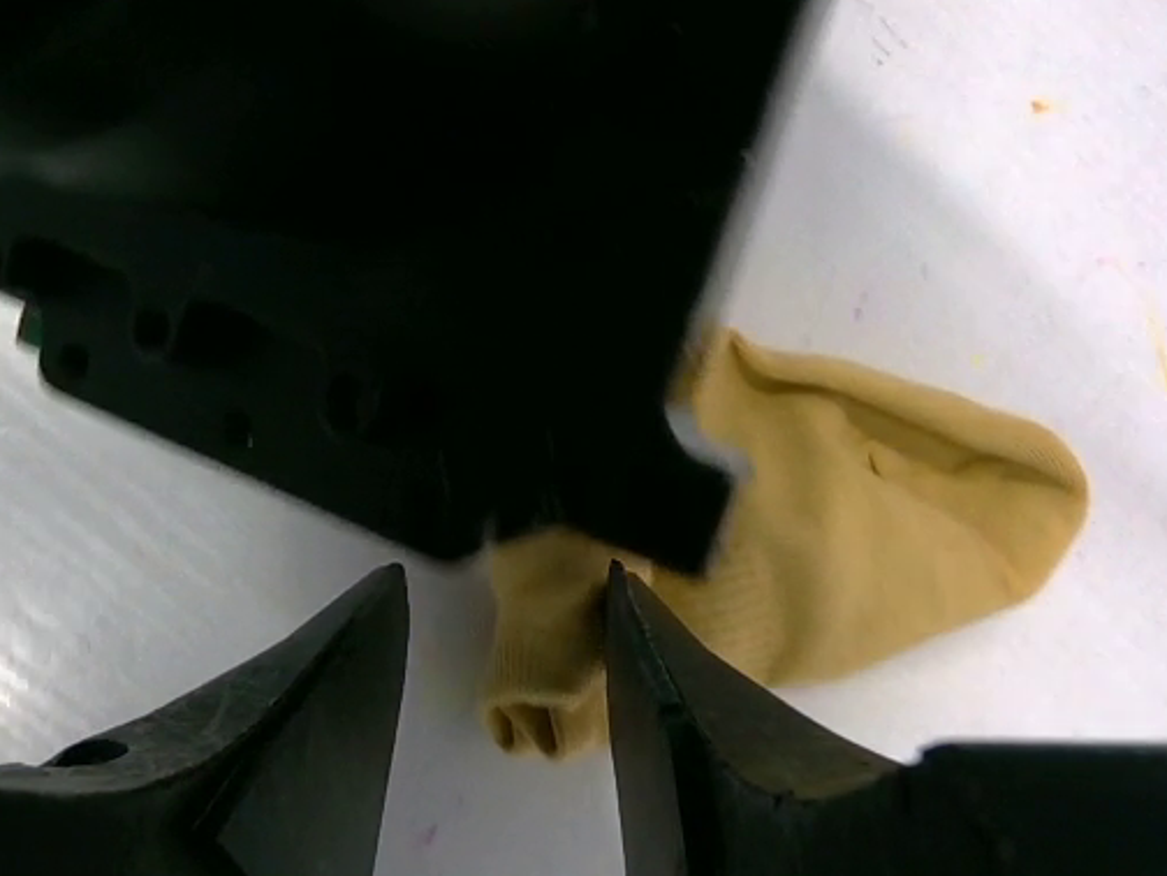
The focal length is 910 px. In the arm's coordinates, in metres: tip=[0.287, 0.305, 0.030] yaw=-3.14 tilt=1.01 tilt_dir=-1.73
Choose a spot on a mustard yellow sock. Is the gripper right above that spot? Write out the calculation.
Mustard yellow sock: at (904, 508)
Spot straight below the gripper: (496, 592)
Gap right in the picture ≈ 0.078 m
Gap up in the picture ≈ 0.016 m
Picture right, in the arm's axes = (cos(yaw), sin(yaw)) = (cos(-3.14), sin(-3.14)) = (-1.000, -0.002)
Picture up, in the arm's axes = (-sin(yaw), cos(yaw)) = (0.002, -1.000)
Move = gap right · picture right + gap up · picture up = 0.078 · (-1.000, -0.002) + 0.016 · (0.002, -1.000) = (-0.078, -0.016) m
Goal = tip + move = (0.287, 0.305) + (-0.078, -0.016) = (0.209, 0.289) m
Length of the move = √((-0.078)² + (-0.016)²) = 0.080 m
Lined up (within 0.02 m)? 0.080 ≥ 0.02, so no
